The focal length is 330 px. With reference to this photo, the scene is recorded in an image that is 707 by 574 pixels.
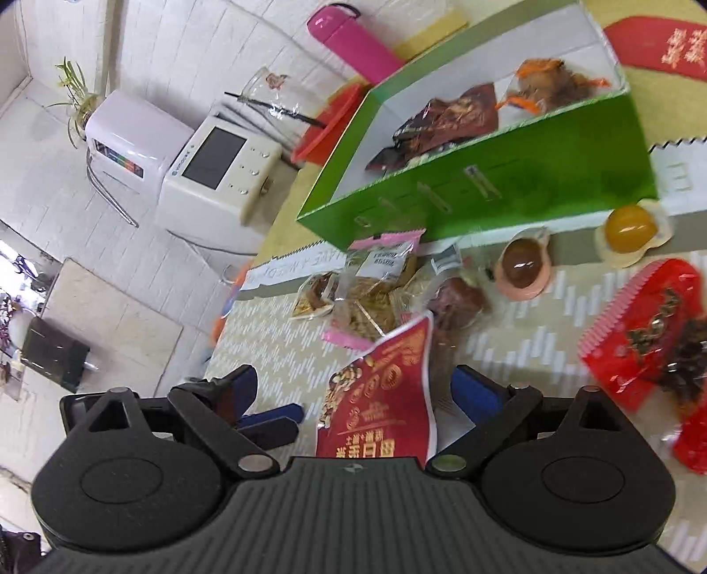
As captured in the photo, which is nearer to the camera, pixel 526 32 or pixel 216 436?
pixel 216 436

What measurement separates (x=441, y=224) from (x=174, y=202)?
0.745 m

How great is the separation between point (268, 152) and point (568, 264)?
749 millimetres

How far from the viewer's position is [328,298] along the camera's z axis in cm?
28.3

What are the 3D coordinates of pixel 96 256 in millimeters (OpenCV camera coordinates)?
(-903, -103, 883)

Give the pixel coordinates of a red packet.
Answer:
[654, 335]

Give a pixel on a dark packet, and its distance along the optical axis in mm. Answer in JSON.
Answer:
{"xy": [442, 123], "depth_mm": 291}

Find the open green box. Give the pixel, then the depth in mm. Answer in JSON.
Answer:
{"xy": [530, 177], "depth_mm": 144}

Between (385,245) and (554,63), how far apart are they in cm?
19.2

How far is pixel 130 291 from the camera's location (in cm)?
95.3

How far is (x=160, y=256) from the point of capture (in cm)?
102.4

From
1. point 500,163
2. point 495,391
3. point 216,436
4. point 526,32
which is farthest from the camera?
point 526,32

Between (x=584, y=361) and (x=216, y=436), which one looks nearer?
(x=216, y=436)

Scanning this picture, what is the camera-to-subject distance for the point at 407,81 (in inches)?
12.90

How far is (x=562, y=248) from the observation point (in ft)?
0.506

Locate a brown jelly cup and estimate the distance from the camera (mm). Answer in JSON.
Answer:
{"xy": [523, 270], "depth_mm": 161}

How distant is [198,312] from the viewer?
1.093 meters

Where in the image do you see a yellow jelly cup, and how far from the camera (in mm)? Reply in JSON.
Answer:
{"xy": [629, 229], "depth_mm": 112}

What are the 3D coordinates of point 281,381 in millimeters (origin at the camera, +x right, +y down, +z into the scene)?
(-77, 99, 327)

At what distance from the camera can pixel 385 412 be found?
0.145 meters

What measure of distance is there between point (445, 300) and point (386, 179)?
3.25 inches

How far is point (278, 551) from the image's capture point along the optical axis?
0.034 m
